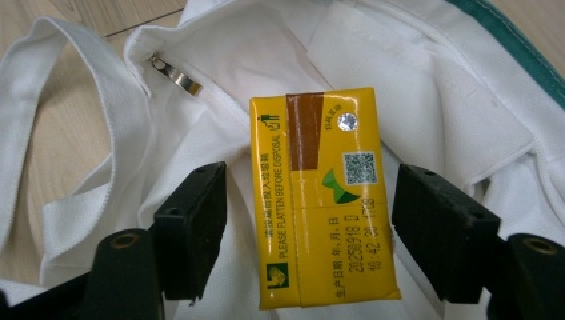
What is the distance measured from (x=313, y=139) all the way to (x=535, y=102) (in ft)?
0.465

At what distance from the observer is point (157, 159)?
0.551ft

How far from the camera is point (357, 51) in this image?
0.580 ft

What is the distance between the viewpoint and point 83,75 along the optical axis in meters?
0.205

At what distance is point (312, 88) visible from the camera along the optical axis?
7.65 inches

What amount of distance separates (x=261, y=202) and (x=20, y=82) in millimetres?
200

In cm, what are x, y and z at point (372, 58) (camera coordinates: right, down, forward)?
(5.5, -6.2, 17.7)

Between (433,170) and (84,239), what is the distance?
189 mm

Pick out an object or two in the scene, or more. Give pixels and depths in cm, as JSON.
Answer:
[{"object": "white bag", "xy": [433, 100], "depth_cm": 17.4}, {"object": "yellow drink carton", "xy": [323, 200], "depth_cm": 8.4}]

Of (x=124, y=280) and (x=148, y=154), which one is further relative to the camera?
(x=148, y=154)

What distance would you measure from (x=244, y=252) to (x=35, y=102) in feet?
0.561

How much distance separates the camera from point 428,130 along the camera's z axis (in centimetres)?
17.4

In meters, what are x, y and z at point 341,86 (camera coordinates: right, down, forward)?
(0.039, -0.048, 0.189)

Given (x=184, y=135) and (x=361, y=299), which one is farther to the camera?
(x=184, y=135)

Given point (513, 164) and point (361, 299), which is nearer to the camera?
point (361, 299)

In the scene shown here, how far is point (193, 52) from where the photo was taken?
0.614ft

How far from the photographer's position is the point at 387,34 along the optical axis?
175 millimetres

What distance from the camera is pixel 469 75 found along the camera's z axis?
0.522ft
